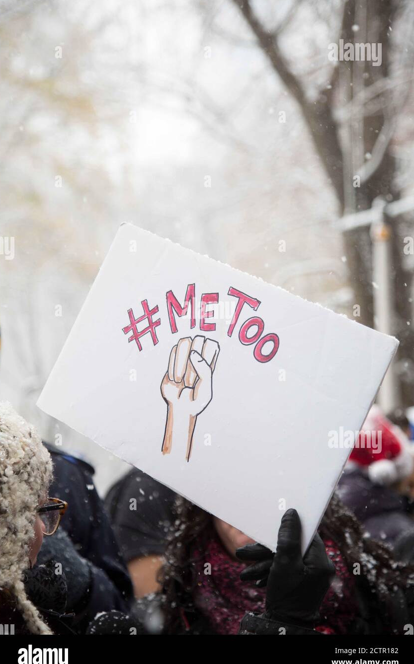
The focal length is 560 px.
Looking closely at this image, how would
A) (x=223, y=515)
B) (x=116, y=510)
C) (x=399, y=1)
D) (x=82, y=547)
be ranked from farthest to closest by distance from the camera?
(x=399, y=1)
(x=116, y=510)
(x=82, y=547)
(x=223, y=515)

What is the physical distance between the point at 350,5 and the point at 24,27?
224 cm

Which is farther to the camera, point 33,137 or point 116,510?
point 33,137

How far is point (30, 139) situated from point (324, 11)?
263 cm

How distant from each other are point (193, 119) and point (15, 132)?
148 cm

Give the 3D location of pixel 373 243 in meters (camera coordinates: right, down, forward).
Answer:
(1.25, -0.66, 4.19)

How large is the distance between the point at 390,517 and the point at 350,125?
289cm

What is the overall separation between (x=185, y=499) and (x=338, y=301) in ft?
8.98

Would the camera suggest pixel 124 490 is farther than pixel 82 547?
Yes

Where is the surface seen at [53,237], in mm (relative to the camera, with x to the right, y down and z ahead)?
(-1482, -919, 5429)

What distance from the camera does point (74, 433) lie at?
6.18 m

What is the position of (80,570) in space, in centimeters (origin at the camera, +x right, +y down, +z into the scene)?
(-31, 59, 138)

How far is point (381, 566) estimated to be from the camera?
155cm

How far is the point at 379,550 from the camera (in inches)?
63.4

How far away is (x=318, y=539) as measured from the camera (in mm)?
1127

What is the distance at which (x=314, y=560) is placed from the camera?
1.09 meters

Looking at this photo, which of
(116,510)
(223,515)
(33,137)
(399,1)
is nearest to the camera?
(223,515)

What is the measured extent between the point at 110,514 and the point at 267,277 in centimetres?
259

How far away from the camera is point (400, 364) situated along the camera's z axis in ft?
14.9

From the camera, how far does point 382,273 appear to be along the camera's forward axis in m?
3.95

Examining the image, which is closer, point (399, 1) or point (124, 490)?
point (124, 490)

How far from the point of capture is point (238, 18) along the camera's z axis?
4059 mm

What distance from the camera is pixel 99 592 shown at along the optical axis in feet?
4.65
